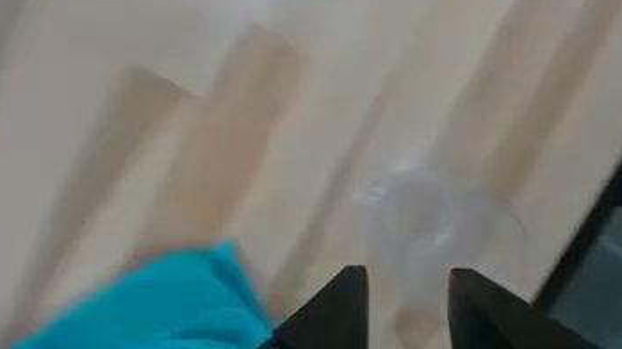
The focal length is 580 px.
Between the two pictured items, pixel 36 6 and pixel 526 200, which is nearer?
pixel 36 6

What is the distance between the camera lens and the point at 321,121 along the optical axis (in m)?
0.343

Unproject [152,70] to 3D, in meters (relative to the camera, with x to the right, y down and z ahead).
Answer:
(-0.083, -0.055, 0.312)

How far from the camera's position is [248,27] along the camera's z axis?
0.318 metres

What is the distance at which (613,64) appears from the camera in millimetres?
383

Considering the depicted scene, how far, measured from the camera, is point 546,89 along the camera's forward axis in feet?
1.231

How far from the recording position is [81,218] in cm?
32.5

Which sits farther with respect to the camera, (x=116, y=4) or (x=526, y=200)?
(x=526, y=200)

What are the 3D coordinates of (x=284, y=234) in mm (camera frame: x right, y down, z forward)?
(-16, 37, 358)

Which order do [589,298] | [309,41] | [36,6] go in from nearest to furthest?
[36,6]
[309,41]
[589,298]

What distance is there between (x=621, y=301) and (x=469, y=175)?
1.349 meters

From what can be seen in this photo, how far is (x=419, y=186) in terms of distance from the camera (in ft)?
1.220

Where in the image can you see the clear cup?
(425, 212)

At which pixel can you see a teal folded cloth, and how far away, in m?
[130,346], 0.340 m

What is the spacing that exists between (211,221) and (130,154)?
0.195ft

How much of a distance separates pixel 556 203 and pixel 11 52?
13.83 inches

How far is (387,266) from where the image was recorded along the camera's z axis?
384 mm

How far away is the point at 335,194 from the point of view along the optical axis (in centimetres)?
35.9
